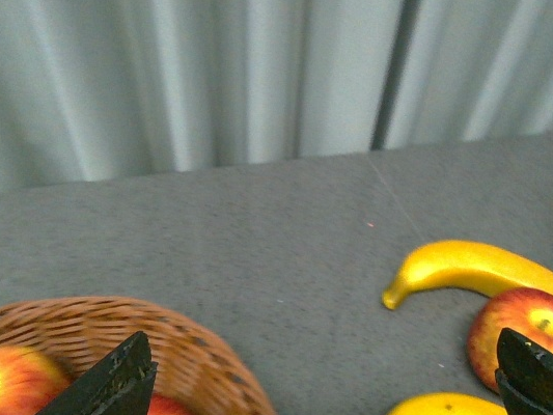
> Based on the wrist camera, what up or down move of the end effector aligns it with the apple basket at (201, 372)? Answer in a sentence.
In the eye-in-hand camera, the up/down gap between the gripper's aim and the apple basket at (201, 372) is 0.108 m down.
> Give me the range from the camera to the apple basket at (201, 372). Answer in a sentence.
The apple basket at (201, 372) sits 0.234 m from the camera.
> The gripper needs to line up with the apple basket at (201, 372); what side-to-side move does that take? Answer in a sentence.
The horizontal offset in the image from the tool tip to the apple basket at (201, 372) is 0.052 m left.
